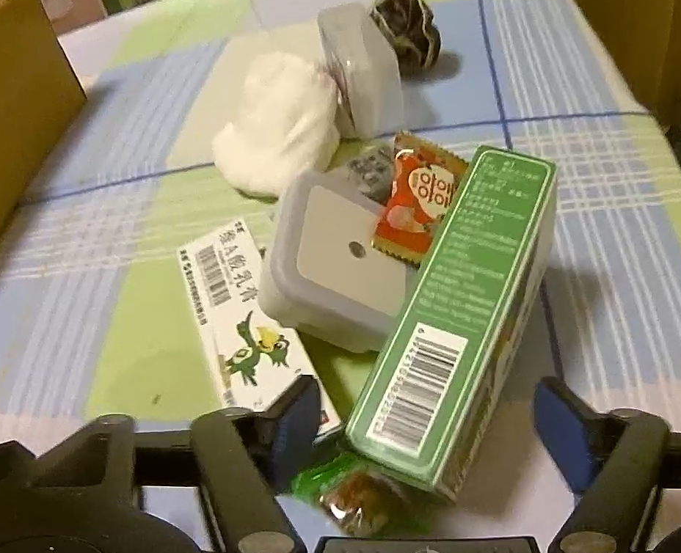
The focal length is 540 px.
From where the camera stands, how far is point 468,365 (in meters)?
0.151

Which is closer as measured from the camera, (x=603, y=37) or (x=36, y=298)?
(x=36, y=298)

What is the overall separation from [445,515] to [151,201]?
0.258 meters

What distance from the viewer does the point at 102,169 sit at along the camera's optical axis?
374mm

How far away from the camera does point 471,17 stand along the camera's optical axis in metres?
0.384

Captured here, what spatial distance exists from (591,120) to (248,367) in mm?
234

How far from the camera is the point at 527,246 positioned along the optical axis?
0.164 m

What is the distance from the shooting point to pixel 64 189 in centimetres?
37.3

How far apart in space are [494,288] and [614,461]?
0.091 meters

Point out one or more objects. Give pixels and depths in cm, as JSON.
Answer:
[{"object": "red snack packet", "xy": [422, 202], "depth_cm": 23.8}, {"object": "dark ball", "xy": [406, 30], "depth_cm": 31.5}, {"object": "green box", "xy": [456, 306], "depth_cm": 16.0}, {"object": "green bird", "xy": [241, 313], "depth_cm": 22.7}, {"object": "grey-white plastic case", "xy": [341, 263], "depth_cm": 21.0}, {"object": "green candy wrapper", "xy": [353, 496], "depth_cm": 18.2}]

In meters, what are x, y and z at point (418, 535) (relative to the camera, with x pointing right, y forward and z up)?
(0.025, 0.179, -0.092)

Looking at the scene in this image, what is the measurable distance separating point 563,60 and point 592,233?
0.155m

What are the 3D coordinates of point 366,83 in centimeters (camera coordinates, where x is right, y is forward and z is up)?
(1.2, 28.6, 10.5)

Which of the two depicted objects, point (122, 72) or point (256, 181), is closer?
point (256, 181)

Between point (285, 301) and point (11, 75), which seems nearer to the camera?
point (285, 301)

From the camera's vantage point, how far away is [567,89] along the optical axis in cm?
30.8

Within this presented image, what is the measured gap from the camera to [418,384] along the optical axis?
0.152 metres

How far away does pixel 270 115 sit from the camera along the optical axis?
0.304 metres
